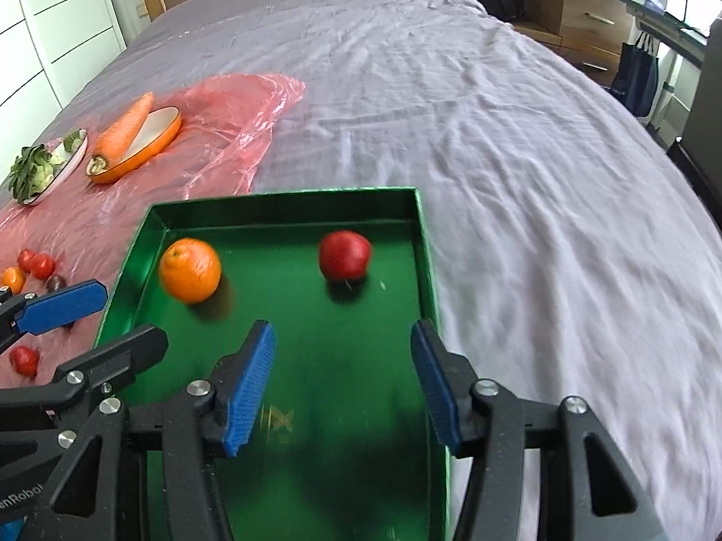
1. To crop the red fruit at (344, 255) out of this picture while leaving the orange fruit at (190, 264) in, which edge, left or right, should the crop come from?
right
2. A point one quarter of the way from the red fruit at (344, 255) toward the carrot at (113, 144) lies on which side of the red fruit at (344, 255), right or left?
left
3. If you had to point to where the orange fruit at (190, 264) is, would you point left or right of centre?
left
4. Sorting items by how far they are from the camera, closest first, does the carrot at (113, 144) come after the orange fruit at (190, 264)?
yes
